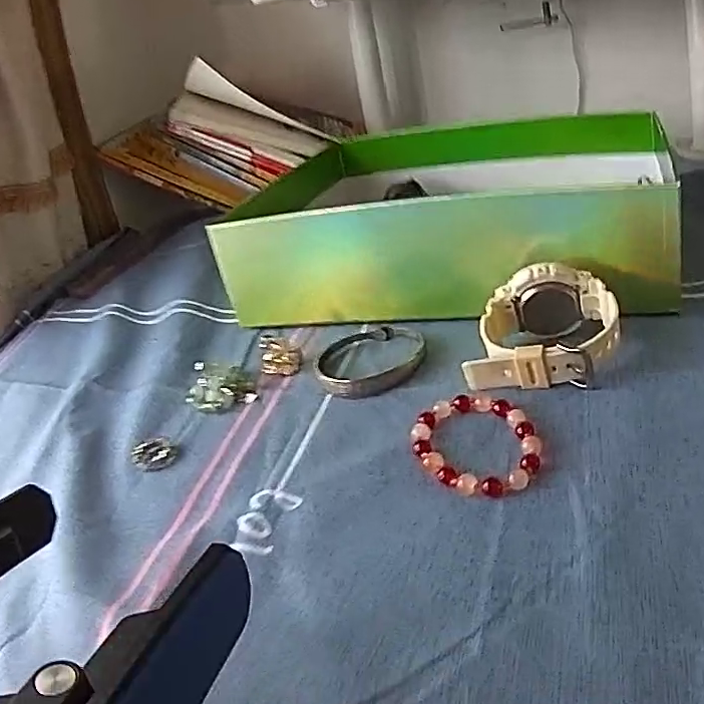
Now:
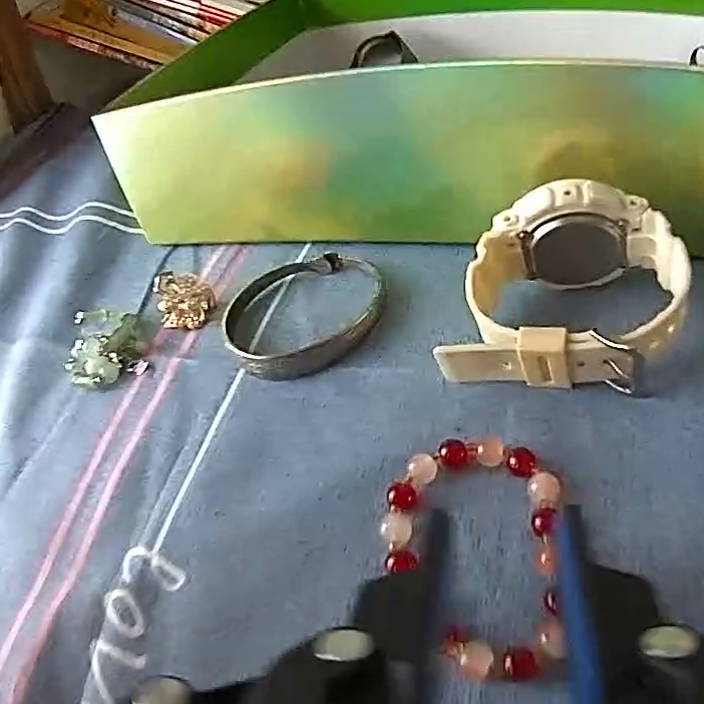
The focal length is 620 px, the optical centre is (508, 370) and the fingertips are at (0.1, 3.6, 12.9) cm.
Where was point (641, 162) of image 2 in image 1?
[587, 252]
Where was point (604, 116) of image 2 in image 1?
[563, 225]
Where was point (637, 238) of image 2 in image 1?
[586, 297]
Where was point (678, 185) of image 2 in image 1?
[611, 263]
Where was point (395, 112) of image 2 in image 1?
[421, 231]
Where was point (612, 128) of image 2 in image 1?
[568, 233]
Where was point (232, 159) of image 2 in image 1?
[313, 262]
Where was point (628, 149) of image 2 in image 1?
[579, 245]
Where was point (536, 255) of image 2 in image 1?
[523, 312]
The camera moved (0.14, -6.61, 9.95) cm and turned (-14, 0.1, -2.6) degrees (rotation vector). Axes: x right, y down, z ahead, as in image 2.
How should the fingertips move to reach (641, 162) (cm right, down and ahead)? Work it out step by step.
Same point in image 1: (587, 252)
Lens distortion: too large to triangulate
Depth ≈ 19.1 cm
Right of the camera ≈ 4.3 cm
Down from the camera ≈ -6.8 cm
Offset = (right, down, depth) − fingertips = (4.3, -6.8, 19.1) − (0.1, 3.6, 12.9) = (4.2, -10.4, 6.2) cm
Between the fingers? no
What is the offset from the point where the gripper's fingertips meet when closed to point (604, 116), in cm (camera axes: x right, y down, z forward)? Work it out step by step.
Same point in image 1: (563, 225)
Lens distortion: too large to triangulate
Depth ≈ 18.0 cm
Right of the camera ≈ 3.0 cm
Down from the camera ≈ -7.9 cm
Offset = (right, down, depth) − fingertips = (3.0, -7.9, 18.0) − (0.1, 3.6, 12.9) = (2.9, -11.5, 5.1) cm
Between the fingers? no
